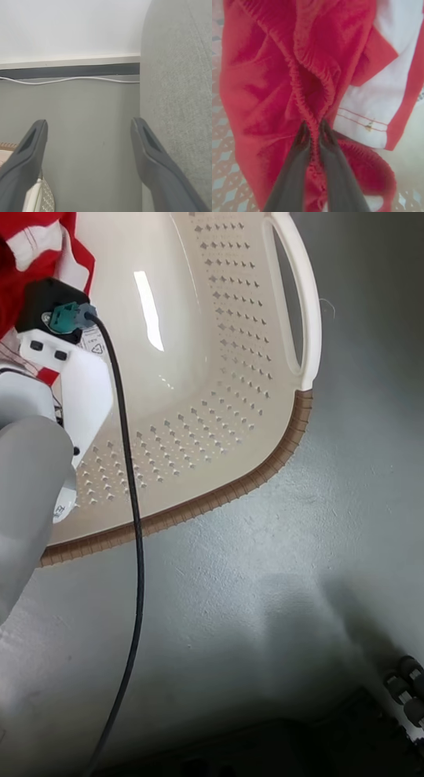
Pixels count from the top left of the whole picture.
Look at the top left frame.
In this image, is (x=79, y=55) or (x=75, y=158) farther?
(x=79, y=55)

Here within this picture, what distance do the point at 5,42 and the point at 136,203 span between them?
0.561 m

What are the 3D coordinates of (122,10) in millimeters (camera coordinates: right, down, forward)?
(36, -233, 498)

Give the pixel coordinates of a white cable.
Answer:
[38,83]

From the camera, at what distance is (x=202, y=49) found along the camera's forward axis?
154 millimetres

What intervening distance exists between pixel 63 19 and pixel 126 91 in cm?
26.9

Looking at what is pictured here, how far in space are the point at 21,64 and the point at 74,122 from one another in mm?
273

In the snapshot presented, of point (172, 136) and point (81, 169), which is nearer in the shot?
point (172, 136)

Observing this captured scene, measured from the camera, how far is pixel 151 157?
85 mm

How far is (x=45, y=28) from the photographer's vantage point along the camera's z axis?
1.784ft

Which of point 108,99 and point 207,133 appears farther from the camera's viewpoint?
point 108,99

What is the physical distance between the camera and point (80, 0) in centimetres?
48.2

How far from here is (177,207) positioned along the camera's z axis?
2.56 inches

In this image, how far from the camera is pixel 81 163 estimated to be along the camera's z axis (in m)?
0.473

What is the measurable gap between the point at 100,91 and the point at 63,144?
20.6 cm

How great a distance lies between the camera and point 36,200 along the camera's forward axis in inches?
10.49

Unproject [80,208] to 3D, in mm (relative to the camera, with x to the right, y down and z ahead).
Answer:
(-54, 207, 407)

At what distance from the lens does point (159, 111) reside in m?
0.176
